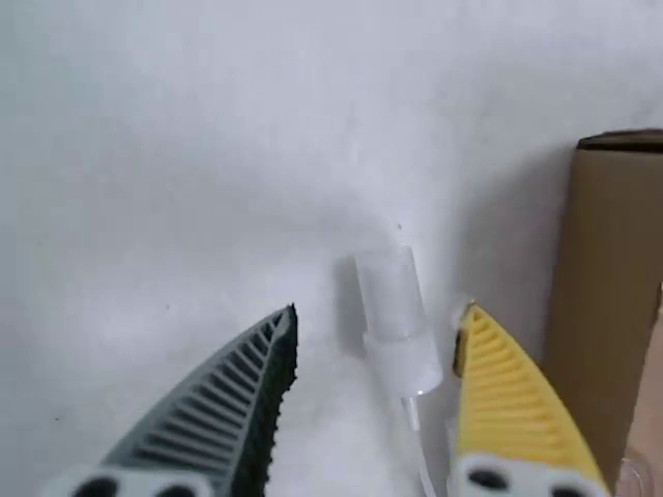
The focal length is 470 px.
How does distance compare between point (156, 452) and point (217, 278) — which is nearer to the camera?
point (156, 452)

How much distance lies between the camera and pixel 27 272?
0.480 feet

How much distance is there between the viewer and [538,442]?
8.6 cm

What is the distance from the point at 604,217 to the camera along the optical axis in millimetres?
129

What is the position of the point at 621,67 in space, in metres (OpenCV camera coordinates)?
(0.085, -0.050, 0.133)

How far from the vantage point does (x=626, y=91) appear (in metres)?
0.135

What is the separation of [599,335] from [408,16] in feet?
0.334

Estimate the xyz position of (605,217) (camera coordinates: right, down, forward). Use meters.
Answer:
(0.077, -0.007, 0.128)

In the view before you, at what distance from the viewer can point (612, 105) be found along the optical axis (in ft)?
0.445

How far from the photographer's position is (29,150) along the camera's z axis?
0.444 ft

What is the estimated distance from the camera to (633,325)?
4.59 inches

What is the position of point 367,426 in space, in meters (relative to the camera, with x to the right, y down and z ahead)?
(0.016, 0.063, 0.162)

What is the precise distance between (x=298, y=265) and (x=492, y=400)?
6.9cm

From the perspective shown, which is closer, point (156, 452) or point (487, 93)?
point (156, 452)

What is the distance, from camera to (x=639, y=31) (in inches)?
5.14

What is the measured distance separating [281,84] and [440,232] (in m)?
0.064

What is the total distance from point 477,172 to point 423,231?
0.076 feet

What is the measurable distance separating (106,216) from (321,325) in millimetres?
73

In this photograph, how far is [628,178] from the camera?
0.120m

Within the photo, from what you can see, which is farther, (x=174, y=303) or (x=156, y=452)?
(x=174, y=303)
